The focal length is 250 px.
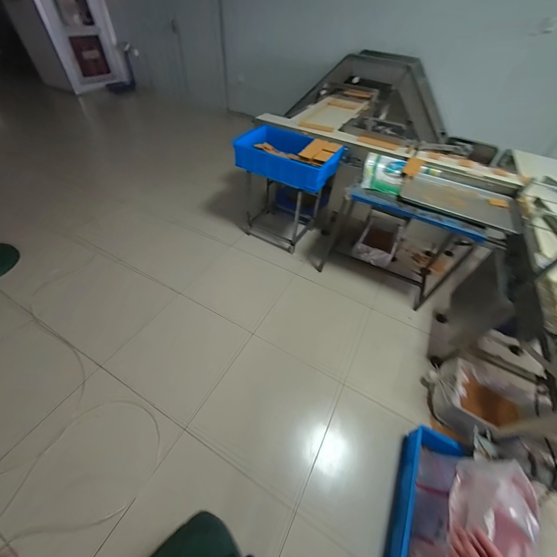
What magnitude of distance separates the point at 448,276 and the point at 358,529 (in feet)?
4.318

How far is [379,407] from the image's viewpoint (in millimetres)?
1264

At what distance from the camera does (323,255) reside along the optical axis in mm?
1841

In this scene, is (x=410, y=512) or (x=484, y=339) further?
(x=484, y=339)

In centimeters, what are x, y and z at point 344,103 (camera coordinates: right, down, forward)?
(60.1, -160.1, 228.0)

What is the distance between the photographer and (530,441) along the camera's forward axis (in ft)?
3.382

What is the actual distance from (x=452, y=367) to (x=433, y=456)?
0.448 m

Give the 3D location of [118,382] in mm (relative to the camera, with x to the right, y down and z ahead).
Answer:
(-891, 580, 1385)

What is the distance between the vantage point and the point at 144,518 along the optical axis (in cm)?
101.8

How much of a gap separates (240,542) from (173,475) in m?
0.380

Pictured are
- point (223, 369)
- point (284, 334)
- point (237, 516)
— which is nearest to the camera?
point (237, 516)

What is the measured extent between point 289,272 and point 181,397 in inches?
43.39

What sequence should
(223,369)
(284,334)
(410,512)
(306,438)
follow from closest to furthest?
1. (410,512)
2. (306,438)
3. (223,369)
4. (284,334)

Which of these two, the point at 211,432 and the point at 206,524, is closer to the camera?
the point at 206,524

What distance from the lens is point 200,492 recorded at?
1.075 meters

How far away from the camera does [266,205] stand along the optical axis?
2380 millimetres

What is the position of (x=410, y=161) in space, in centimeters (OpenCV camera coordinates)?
(81.3, -72.2, 154.0)

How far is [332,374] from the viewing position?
1419 mm

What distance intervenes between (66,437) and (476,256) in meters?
2.283

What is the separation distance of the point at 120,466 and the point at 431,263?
7.403ft

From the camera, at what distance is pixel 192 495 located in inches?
42.18

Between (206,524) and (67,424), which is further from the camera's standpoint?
(67,424)

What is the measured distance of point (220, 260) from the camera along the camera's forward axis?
221.1 cm
